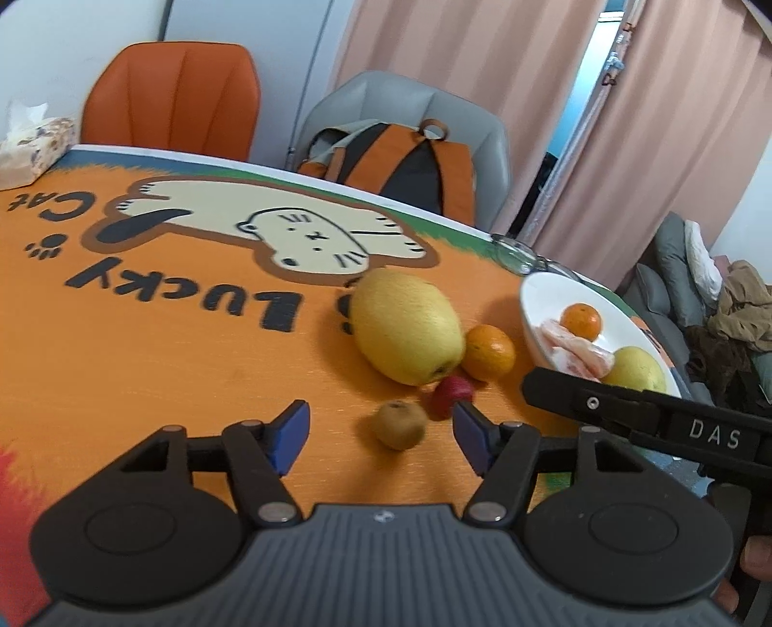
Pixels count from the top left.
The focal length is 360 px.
Q1. Any idea how wide the large yellow pear at x=406, y=325 is?
A1. The real-world width of the large yellow pear at x=406, y=325 is close to 3.0 in.

Q2. Tell me: the white plate or the large yellow pear at x=406, y=325, which is nearer the camera?
A2. Of the white plate and the large yellow pear at x=406, y=325, the camera is closer to the large yellow pear.

Q3. Compute the depth of the orange at x=489, y=358 in camera coordinates.
A3. From the viewpoint of this photo, the orange at x=489, y=358 is 8.9 in away.

